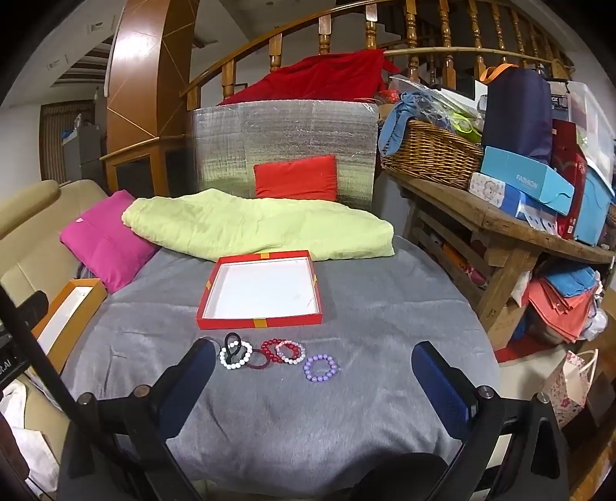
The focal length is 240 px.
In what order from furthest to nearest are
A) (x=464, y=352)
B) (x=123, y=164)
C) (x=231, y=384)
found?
1. (x=123, y=164)
2. (x=464, y=352)
3. (x=231, y=384)

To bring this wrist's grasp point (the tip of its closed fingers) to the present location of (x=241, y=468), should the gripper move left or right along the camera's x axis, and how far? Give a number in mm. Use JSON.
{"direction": "left", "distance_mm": 99}

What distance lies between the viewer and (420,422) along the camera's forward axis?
293 mm

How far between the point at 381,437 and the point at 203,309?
441 millimetres

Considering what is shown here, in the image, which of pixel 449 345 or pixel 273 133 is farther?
pixel 273 133

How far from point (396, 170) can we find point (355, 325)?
0.663 metres

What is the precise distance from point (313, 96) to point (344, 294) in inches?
39.34

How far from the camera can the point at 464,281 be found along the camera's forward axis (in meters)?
0.819

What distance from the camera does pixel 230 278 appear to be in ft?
2.018

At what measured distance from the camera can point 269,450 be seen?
263 mm

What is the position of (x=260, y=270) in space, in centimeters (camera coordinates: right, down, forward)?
(-14.1, -0.4, 64.6)

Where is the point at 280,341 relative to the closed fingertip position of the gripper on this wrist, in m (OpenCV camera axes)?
(-0.061, 0.097, 0.305)

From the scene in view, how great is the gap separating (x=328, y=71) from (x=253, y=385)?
4.331 feet

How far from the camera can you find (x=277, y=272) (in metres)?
0.634

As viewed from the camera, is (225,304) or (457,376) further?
(225,304)

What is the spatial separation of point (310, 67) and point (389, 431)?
139.5 cm

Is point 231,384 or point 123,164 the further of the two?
point 123,164

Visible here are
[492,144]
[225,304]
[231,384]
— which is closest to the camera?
[231,384]

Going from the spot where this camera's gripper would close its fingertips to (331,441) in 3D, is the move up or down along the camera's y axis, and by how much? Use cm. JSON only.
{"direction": "down", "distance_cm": 21.0}

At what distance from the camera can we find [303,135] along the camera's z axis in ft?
3.436

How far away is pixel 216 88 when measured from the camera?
1.249 meters

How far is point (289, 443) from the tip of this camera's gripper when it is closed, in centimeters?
25.8

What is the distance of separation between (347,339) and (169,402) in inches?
16.24

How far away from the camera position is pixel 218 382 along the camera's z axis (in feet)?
1.168

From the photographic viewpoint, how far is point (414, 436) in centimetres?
27.4

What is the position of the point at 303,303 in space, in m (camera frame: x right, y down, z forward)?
(-0.019, 0.072, 0.536)

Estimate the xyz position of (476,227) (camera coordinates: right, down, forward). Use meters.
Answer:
(0.418, -0.111, 0.489)
